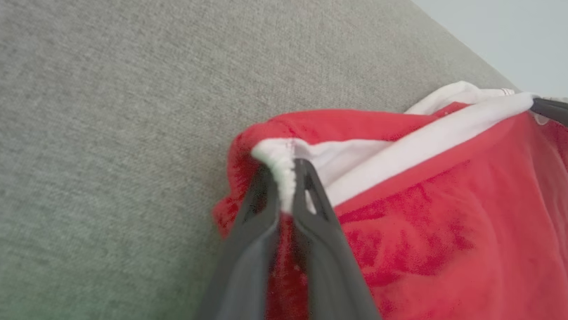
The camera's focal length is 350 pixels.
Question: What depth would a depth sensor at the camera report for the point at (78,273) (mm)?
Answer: 82 mm.

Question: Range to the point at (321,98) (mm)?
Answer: 157 mm.

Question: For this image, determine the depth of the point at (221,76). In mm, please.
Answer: 128 mm.

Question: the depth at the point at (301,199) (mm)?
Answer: 88 mm.

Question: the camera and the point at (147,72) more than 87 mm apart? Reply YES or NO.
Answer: YES.

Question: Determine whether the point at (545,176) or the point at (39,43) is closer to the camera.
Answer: The point at (39,43).

